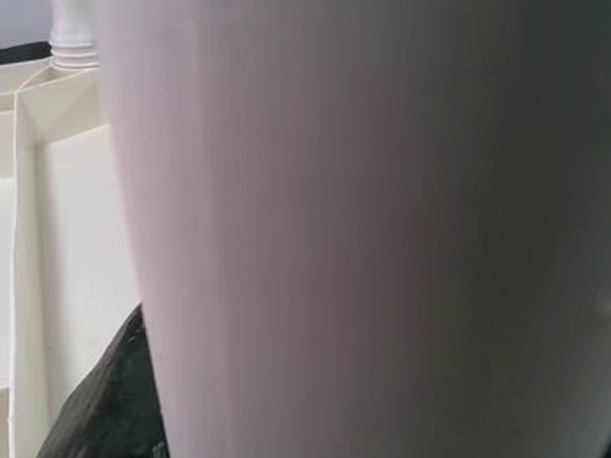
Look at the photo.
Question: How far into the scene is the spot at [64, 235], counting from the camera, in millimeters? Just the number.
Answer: 258

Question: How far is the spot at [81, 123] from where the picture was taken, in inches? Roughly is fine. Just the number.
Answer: 13

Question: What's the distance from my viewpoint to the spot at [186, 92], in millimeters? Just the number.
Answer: 47

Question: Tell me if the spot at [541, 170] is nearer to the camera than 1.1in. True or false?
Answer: false

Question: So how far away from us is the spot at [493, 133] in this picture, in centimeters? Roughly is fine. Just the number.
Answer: 4

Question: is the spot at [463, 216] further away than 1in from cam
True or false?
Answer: true

